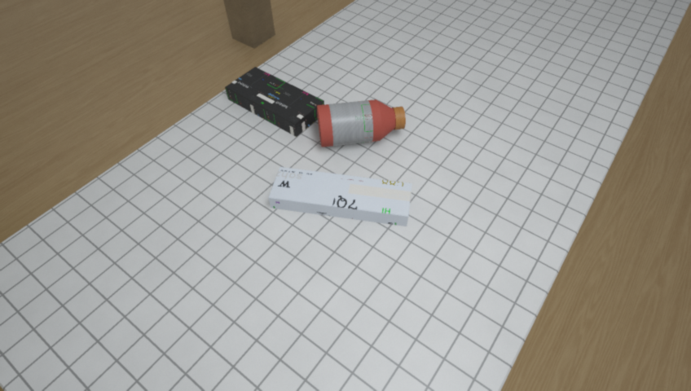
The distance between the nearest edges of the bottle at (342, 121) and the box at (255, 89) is 0.5 inches.
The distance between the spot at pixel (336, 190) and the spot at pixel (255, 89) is 8.7 inches.
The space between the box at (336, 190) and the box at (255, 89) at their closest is 2.9 inches.
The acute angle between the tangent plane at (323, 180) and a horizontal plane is 0°.
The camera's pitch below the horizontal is 51°.
